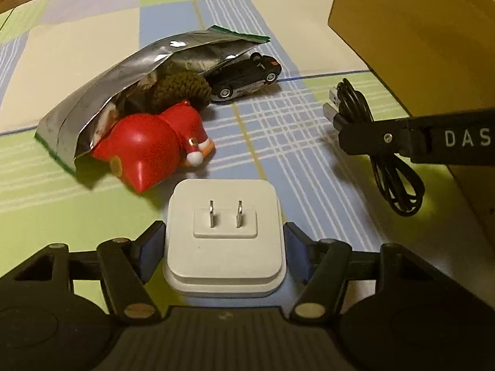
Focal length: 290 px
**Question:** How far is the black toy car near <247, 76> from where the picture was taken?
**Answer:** About 23.0 cm from the camera.

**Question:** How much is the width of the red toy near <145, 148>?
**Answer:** 4.2 cm, roughly.

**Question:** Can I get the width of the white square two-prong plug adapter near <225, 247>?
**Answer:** Something like 5.4 cm.

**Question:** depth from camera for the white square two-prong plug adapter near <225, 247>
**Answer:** That's 12.7 cm.

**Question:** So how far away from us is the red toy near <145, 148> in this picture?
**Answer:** The camera is 15.9 cm from the red toy near <145, 148>.

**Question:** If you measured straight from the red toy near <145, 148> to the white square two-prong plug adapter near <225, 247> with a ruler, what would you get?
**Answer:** It's about 7.1 cm.

